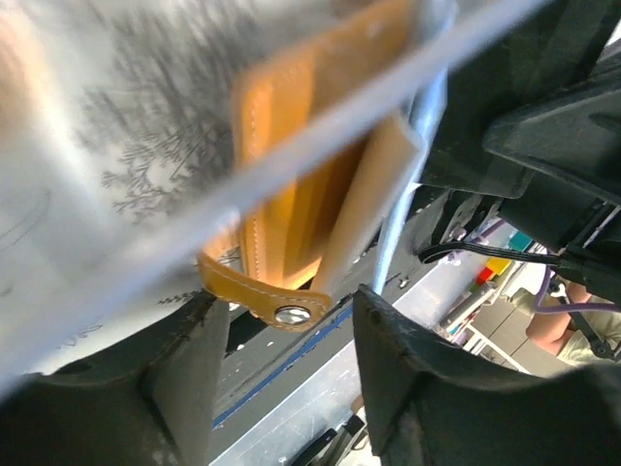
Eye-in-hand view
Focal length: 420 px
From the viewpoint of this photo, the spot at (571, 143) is 15.5 cm away.
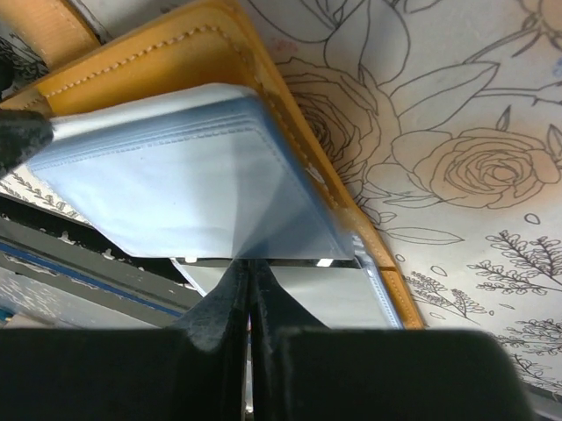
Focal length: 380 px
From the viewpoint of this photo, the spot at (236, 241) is 12.2 cm away.
